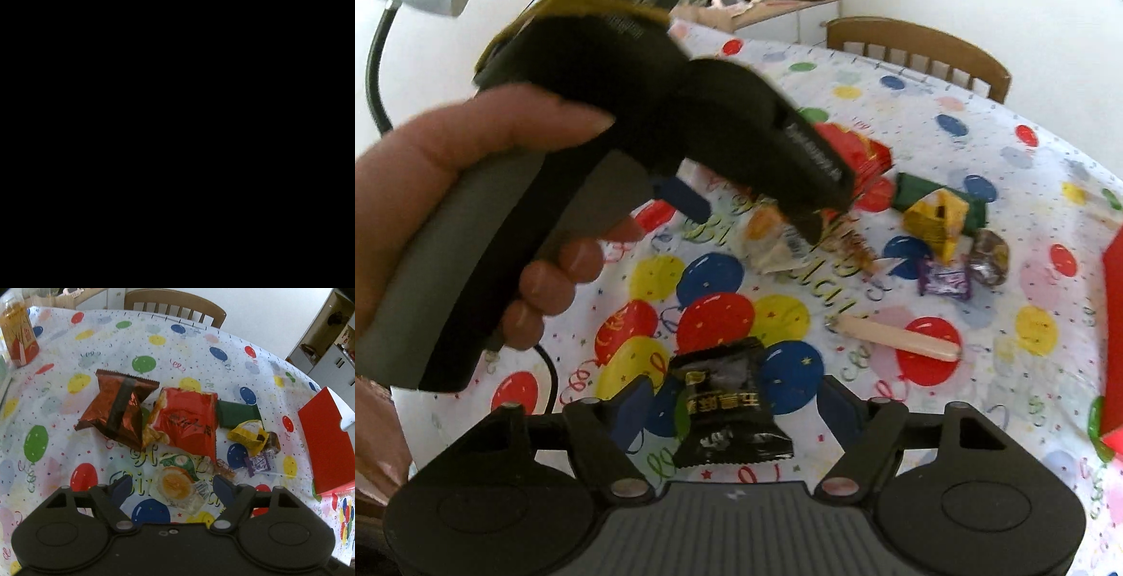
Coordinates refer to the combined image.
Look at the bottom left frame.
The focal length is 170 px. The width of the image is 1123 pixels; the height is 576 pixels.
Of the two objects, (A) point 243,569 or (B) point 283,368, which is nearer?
(A) point 243,569

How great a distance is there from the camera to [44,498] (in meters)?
0.137

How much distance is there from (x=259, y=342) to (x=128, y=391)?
1.212 metres

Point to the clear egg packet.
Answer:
[177, 487]

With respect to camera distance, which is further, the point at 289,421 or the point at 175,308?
the point at 175,308

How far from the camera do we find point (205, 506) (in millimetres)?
177

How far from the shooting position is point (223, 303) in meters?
0.736

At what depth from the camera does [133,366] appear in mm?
254

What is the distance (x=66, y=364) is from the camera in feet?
0.750

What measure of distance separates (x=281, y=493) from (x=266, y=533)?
0.039 metres

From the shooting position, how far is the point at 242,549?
0.046m

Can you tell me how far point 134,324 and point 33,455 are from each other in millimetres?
354

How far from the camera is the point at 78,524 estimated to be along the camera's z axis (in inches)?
2.14

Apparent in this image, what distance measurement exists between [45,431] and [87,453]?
0.074 m

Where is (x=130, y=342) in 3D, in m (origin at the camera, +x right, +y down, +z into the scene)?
(-0.089, -0.195, 0.286)

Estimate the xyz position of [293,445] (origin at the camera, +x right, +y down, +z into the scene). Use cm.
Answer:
(22.6, 1.2, 25.4)

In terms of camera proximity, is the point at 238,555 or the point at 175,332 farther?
the point at 175,332

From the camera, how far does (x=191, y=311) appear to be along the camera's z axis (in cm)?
57.2
